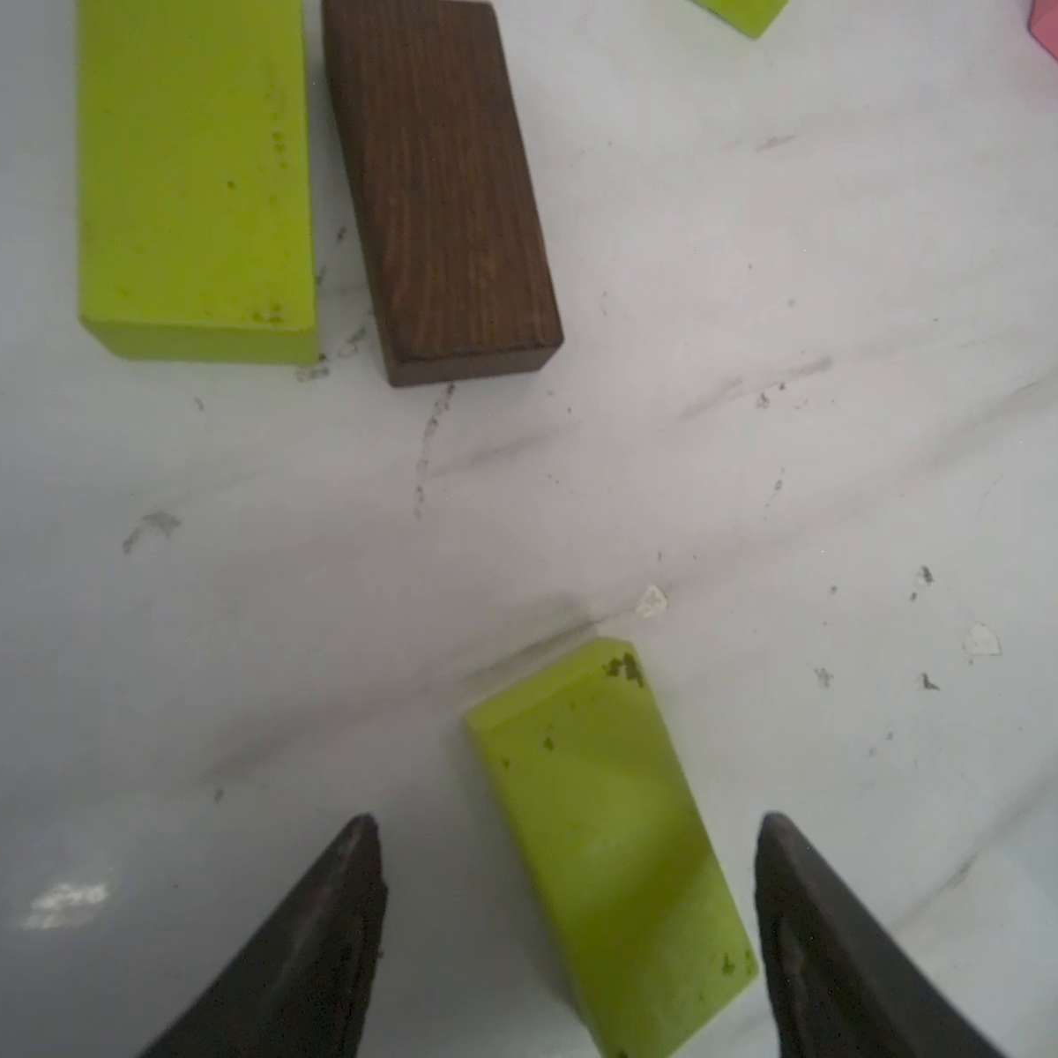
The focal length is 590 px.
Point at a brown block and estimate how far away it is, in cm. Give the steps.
Location: (418, 75)
Opposite edges: (353, 200), (526, 165)
Size in the image = √((526 − 353)² + (200 − 165)²) = 177 px
Real size ≈ 3.0 cm
Distance from the camera = focal length × real size / size in the image = 590 × 3.0 / 177 = 10.0 cm
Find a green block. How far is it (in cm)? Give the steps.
Location: (571, 736)
Opposite edges: (536, 886), (701, 821)
Size in the image = √((701 − 536)² + (886 − 821)²) = 177 px
Real size ≈ 3.1 cm
Distance from the camera = focal length × real size / size in the image = 590 × 3.1 / 177 = 10.3 cm
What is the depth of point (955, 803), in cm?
14.4
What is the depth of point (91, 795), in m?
0.087
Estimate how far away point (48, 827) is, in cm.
8.5
